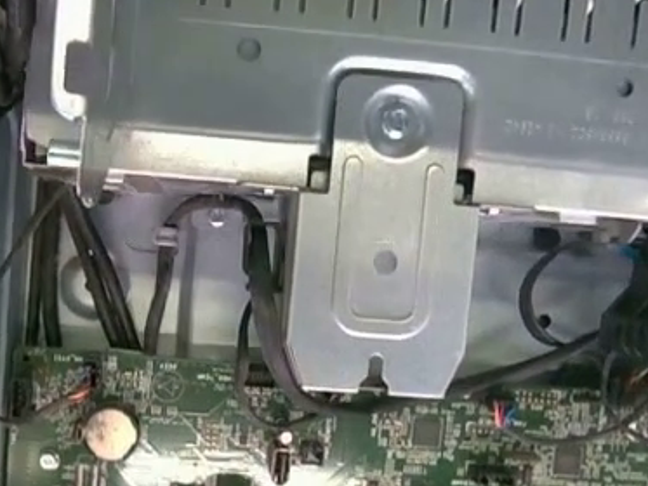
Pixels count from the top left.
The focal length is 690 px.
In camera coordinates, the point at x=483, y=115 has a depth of 19.2 cm.
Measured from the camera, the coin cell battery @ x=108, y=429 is 25.0 cm away.
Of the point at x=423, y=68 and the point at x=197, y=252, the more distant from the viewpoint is the point at x=197, y=252.
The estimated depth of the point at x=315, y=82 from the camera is 18.4 cm.
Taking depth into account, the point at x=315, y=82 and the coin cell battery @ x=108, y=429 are 15.3 cm apart.
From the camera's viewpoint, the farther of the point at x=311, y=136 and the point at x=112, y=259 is the point at x=112, y=259.
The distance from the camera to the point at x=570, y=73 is 19.5 cm.
